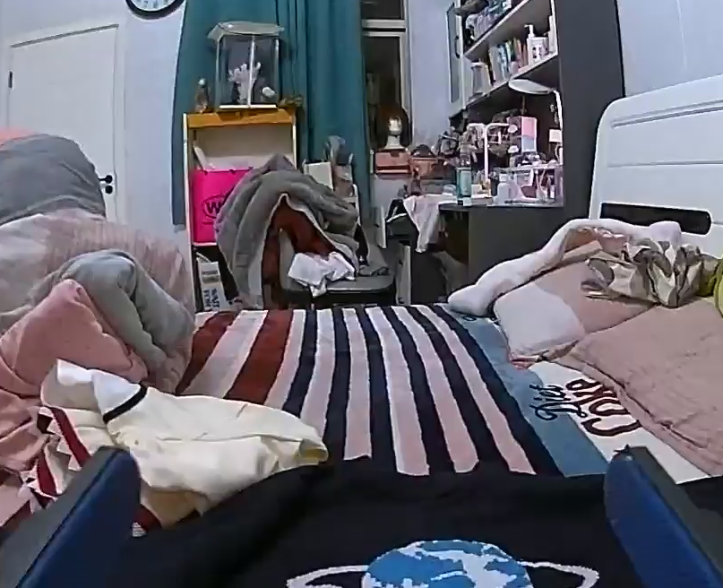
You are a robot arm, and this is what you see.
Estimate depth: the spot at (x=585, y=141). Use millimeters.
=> 1697 mm
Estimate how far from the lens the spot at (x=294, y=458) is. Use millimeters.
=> 599 mm
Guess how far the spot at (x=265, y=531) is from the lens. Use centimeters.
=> 48.6 cm
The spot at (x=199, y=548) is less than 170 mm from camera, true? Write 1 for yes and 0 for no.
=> 0
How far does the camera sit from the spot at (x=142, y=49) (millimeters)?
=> 3011 mm
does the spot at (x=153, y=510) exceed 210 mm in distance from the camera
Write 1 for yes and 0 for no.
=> 1
